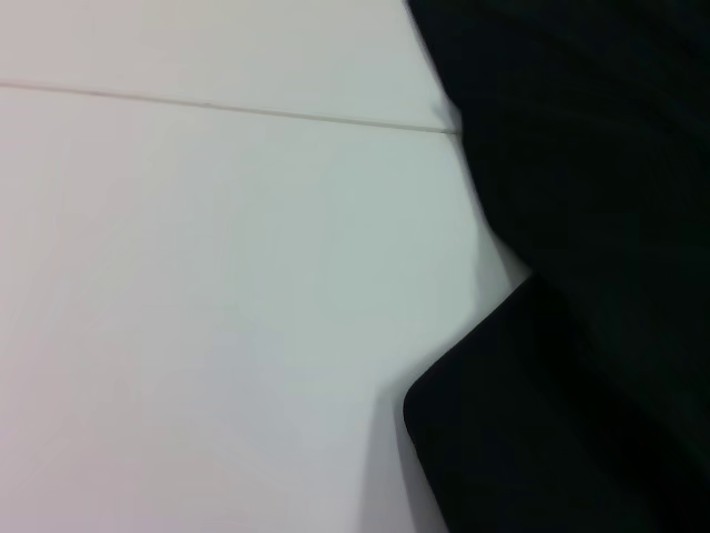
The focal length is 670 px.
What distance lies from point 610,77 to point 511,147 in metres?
0.12

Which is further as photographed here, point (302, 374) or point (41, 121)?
point (41, 121)

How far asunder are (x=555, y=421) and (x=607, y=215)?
0.422 ft

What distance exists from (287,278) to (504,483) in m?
0.11

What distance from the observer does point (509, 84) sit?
1.332 ft

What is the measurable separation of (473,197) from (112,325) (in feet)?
0.60

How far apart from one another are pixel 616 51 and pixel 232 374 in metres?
0.36

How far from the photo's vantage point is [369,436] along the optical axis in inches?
9.41

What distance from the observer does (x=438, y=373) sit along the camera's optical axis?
0.26m

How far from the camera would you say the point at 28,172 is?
28.8 centimetres

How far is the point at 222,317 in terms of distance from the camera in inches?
10.21

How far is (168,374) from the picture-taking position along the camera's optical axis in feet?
0.78

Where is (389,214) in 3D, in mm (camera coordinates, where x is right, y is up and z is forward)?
(20, 26, 318)

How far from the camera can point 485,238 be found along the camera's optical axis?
12.65 inches

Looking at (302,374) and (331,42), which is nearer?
(302,374)

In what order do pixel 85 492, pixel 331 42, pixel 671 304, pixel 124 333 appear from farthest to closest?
1. pixel 331 42
2. pixel 671 304
3. pixel 124 333
4. pixel 85 492

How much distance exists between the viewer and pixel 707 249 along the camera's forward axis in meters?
0.34

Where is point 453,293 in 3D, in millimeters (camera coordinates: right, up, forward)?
(46, -10, 293)

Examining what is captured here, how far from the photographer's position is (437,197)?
334mm

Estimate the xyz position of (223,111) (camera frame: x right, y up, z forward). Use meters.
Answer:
(-0.062, 0.081, 0.343)

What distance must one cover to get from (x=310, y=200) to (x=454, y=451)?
0.435ft

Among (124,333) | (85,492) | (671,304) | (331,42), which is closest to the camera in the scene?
(85,492)
